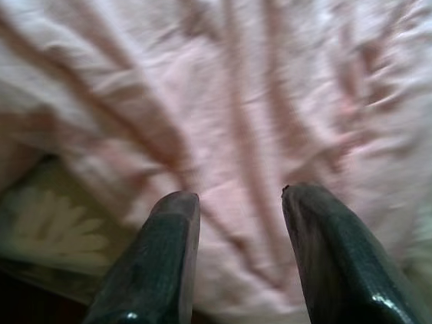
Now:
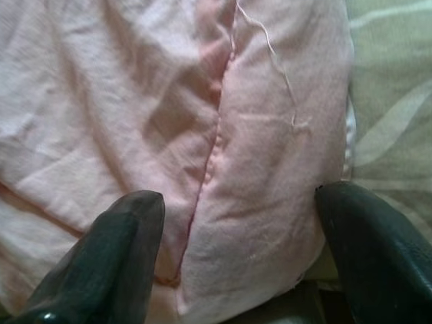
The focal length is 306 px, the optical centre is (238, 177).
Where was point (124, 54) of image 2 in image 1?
[279, 123]
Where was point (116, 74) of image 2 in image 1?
[270, 134]
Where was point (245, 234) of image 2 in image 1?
hidden
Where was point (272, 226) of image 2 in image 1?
hidden
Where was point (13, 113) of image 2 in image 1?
[198, 147]
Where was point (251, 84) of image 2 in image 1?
[367, 171]
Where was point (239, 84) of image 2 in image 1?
[359, 168]
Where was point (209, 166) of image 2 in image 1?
hidden
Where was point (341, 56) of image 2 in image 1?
[430, 166]
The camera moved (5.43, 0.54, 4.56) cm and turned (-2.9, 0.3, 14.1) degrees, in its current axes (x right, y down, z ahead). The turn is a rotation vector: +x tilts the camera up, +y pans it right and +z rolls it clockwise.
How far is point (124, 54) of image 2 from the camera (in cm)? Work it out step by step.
In image 1: (279, 123)
Lens distortion: small
With the camera's turn undone = (279, 123) rotated by (2.9, -0.3, -14.1) degrees = (261, 99)
Parallax in x = 261 - 124 = 137 px
Pixels from centre = 261 - 238 = 23 px
Depth = (focal length * move right - pixels from centre * move ahead) / parallax = (306 * 5.43 - 23 * 4.56) / 137 = (1661.58 - 104.88) / 137 = 1556.7 / 137 = 11.4 cm
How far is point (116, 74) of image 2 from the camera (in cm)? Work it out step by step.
In image 1: (270, 134)
Lens distortion: small
With the camera's turn undone = (270, 134) rotated by (2.9, -0.3, -14.1) degrees = (255, 112)
Parallax in x = 255 - 116 = 139 px
Pixels from centre = 255 - 238 = 17 px
Depth = (focal length * move right - pixels from centre * move ahead) / parallax = (306 * 5.43 - 17 * 4.56) / 139 = (1661.58 - 77.52) / 139 = 1584.06 / 139 = 11.4 cm
